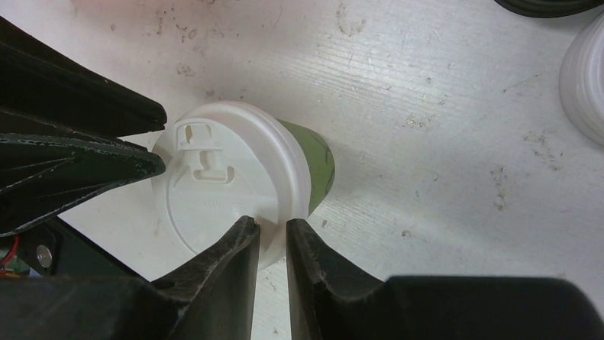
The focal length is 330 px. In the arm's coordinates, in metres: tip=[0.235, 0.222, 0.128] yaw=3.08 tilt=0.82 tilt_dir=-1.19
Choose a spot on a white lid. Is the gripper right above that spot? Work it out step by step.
White lid: pixel (236, 175)
Spot straight below the gripper: (271, 223)
Error right in the picture ≈ -0.017 m
Error up in the picture ≈ 0.021 m
Picture right, in the arm's axes = (cos(yaw), sin(yaw)) = (cos(3.08), sin(3.08)) = (-0.998, 0.062)
Picture up, in the arm's axes = (-sin(yaw), cos(yaw)) = (-0.062, -0.998)
Move = error right · picture right + error up · picture up = -0.017 · (-0.998, 0.062) + 0.021 · (-0.062, -0.998) = (0.016, -0.022) m
Goal = tip + move = (0.235, 0.222) + (0.016, -0.022) = (0.251, 0.200) m
Length of the move = √(0.016² + (-0.022)²) = 0.027 m
Lined up (within 0.02 m)? 0.027 ≥ 0.02, so no
